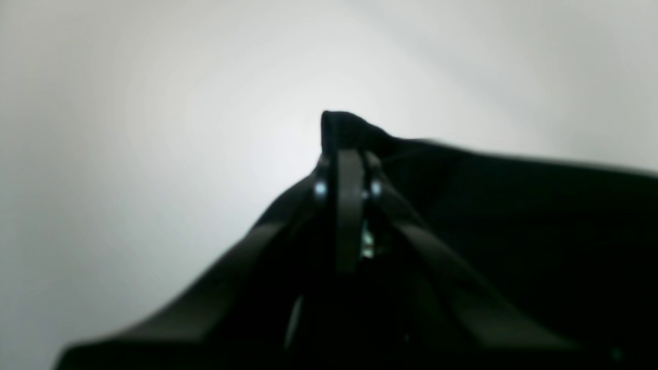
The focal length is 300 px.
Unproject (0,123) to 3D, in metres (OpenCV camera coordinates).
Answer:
(-0.212, -0.040, 0.194)

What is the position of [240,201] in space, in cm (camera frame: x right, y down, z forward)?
(-5.2, 1.0, 17.6)

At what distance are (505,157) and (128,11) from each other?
261mm

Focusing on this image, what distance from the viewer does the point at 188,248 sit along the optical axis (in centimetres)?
17.2

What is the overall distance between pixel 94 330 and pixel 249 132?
0.463ft

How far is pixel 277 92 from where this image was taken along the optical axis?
0.617 feet

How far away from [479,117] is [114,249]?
23.1 cm

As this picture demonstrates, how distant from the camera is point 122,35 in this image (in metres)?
0.199

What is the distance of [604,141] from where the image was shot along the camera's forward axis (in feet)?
0.566

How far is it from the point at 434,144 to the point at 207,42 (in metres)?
0.160

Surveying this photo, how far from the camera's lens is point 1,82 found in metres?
0.198

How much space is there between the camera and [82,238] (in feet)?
0.581

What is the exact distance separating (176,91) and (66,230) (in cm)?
10.6

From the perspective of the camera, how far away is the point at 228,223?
17.4 centimetres

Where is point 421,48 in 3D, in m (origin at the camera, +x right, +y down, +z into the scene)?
(0.060, -0.087, 0.188)

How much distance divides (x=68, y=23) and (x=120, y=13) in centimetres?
3.5

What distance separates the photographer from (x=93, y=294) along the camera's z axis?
0.558ft

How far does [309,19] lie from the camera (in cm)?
19.6
